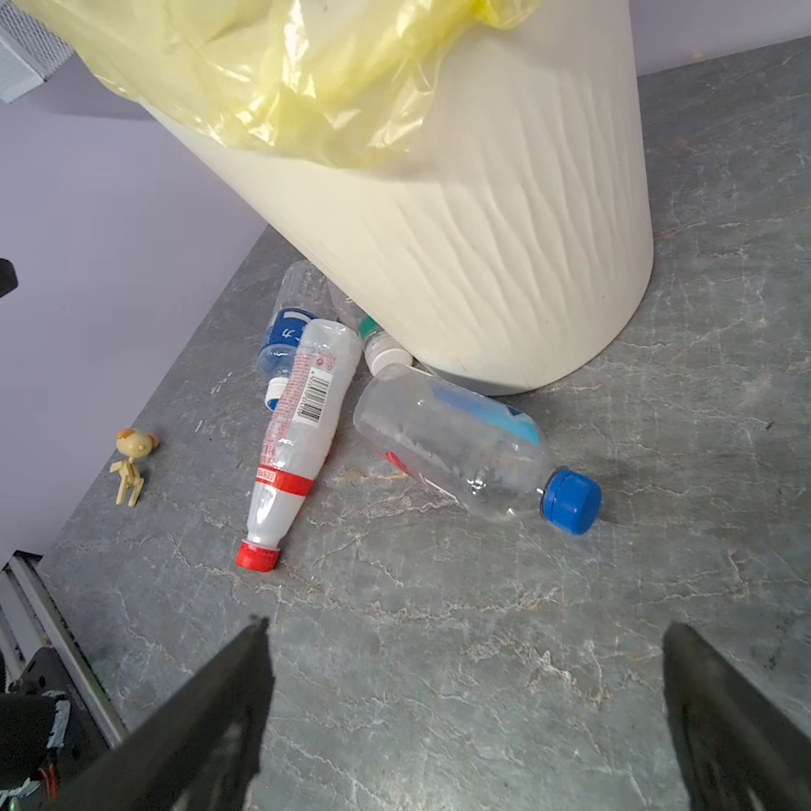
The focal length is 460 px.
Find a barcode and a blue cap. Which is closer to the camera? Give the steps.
Barcode: pixel (311, 403), depth ≈ 38.8 cm
Blue cap: pixel (573, 494), depth ≈ 24.4 cm
Comparison: 24.4 < 38.8
Answer: blue cap
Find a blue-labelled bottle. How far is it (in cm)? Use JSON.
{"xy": [303, 305], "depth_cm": 46.4}
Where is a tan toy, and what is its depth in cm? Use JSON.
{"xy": [136, 443], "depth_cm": 54.3}
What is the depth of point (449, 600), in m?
0.298
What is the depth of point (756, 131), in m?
0.364
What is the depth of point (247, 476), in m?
0.460
